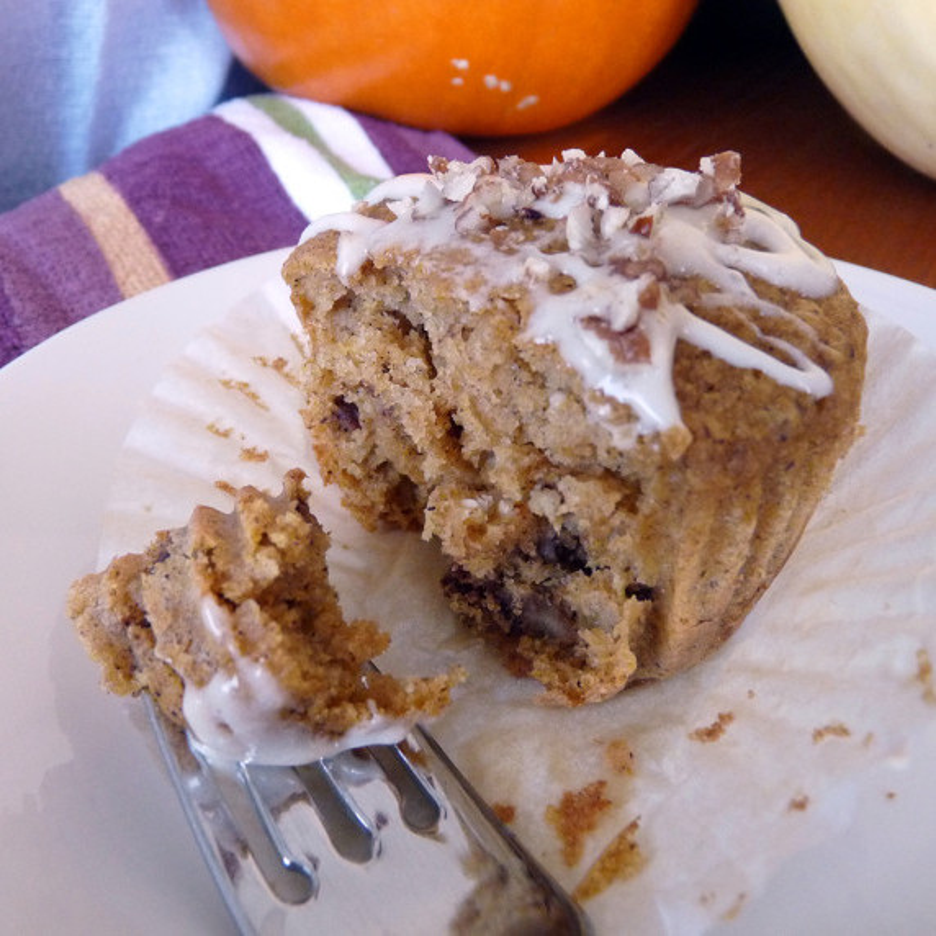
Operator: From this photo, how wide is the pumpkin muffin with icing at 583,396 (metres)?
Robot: ~0.07 m
